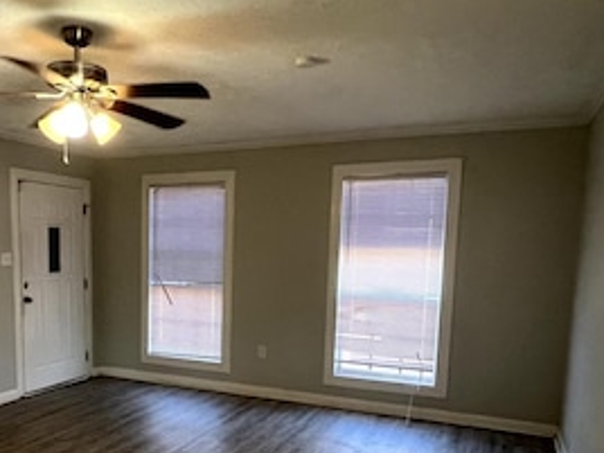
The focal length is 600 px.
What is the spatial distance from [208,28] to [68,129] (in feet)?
2.57

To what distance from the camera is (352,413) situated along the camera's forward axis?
5.11 metres

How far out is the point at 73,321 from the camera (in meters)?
5.75

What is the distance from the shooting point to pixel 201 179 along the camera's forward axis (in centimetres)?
576

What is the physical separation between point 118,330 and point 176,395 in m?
1.10

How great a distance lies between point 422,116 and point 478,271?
130 centimetres

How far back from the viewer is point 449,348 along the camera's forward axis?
4994mm

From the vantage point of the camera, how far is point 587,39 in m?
3.07

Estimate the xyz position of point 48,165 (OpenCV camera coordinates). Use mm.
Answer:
(-2416, -544, 5470)

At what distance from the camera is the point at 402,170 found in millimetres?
5173

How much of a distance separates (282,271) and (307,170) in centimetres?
92

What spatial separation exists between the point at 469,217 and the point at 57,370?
4017 mm

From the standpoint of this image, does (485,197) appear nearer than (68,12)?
No

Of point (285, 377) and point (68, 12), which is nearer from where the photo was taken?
point (68, 12)

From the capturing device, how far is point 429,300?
5082 millimetres

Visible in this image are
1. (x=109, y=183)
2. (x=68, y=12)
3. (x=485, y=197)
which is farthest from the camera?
(x=109, y=183)

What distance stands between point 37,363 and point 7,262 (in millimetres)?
1035

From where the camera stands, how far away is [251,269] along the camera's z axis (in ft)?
18.4

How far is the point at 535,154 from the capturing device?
16.0ft

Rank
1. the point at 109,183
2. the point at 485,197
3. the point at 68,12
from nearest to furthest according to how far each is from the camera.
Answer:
the point at 68,12 < the point at 485,197 < the point at 109,183

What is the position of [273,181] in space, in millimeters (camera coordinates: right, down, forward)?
(-305, -357, 5544)

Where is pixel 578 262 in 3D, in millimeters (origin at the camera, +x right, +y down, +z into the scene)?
(1906, 315, 4577)
